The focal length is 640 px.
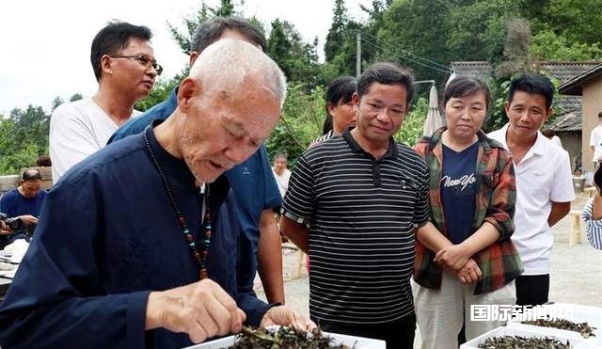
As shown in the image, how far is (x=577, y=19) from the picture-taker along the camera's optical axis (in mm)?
38250

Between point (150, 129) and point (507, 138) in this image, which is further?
point (507, 138)

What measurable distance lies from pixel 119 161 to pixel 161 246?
0.22m

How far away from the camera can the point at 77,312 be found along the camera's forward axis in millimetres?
1290

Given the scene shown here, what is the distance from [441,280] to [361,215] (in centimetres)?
64

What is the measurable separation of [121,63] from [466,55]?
40.9 m

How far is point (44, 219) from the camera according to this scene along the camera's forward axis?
1.35 metres

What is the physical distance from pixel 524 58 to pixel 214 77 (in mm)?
25958

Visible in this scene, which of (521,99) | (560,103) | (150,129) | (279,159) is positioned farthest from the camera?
(560,103)

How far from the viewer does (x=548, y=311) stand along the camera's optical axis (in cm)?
276

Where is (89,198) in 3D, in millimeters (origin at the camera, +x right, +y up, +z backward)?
(-459, -51, -1399)

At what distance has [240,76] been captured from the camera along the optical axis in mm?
1403

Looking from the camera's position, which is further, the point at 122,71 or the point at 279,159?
the point at 279,159

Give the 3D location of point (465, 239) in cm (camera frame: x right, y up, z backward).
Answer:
(80, -32, -314)

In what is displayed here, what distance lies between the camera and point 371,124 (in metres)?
2.89

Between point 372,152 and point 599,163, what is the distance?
1213 millimetres

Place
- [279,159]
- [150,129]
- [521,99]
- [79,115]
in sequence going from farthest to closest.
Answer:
[279,159] → [521,99] → [79,115] → [150,129]

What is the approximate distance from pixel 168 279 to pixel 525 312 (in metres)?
1.82

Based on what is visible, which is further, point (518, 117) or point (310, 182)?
point (518, 117)

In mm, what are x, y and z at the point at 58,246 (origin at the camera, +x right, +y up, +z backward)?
(-503, -151, -1337)

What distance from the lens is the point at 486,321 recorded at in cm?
304

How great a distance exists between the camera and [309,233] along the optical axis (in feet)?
9.67

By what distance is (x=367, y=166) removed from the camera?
2893 millimetres
